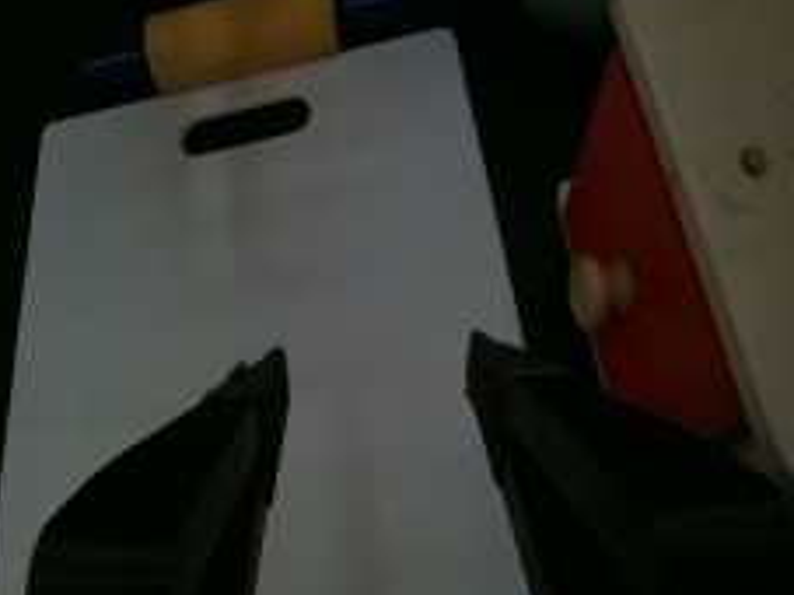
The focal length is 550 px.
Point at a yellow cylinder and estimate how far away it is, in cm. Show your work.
Position in the image: (288, 22)
Edge pixels: (147, 57), (334, 11)
Span in pixels = sqrt((334 - 147)^2 + (57 - 11)^2) = 193 px
Actual span ≈ 11.0 cm
Depth = focal length * actual span / span in pixels = 550 * 11.0 / 193 = 31.3 cm
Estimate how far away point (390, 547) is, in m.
0.240
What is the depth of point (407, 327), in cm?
27.4
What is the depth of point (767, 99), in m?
0.175
